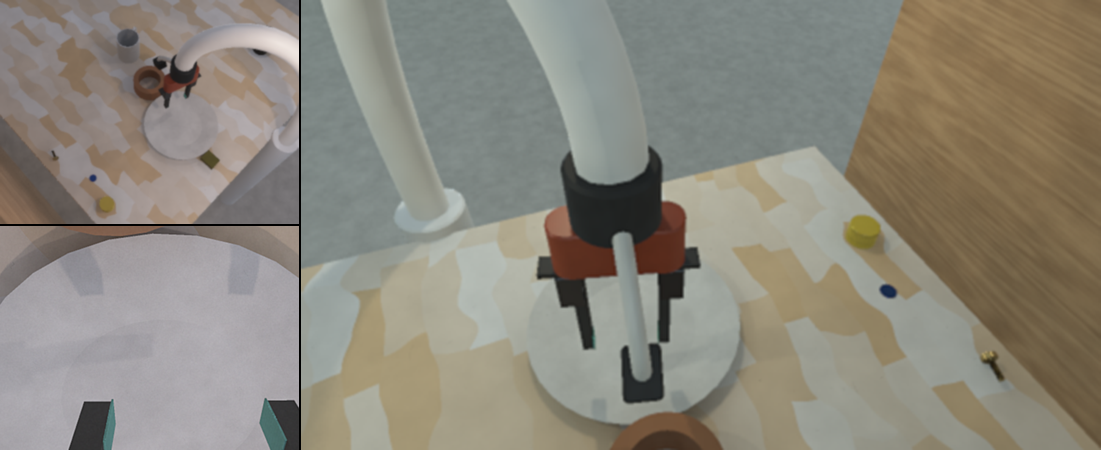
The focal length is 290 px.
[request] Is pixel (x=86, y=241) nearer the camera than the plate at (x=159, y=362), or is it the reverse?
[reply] pixel (x=86, y=241)
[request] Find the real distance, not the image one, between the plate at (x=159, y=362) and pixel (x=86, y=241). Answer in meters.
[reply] 0.086 m
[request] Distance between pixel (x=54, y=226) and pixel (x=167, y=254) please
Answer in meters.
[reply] 0.063 m
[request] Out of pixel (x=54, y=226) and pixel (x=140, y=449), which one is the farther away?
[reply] pixel (x=140, y=449)
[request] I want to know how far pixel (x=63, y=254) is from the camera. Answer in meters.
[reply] 0.161 m
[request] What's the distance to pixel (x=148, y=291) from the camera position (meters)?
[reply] 0.160 m
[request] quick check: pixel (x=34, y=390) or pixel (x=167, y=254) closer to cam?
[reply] pixel (x=167, y=254)
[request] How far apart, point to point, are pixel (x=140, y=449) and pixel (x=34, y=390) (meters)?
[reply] 0.092 m
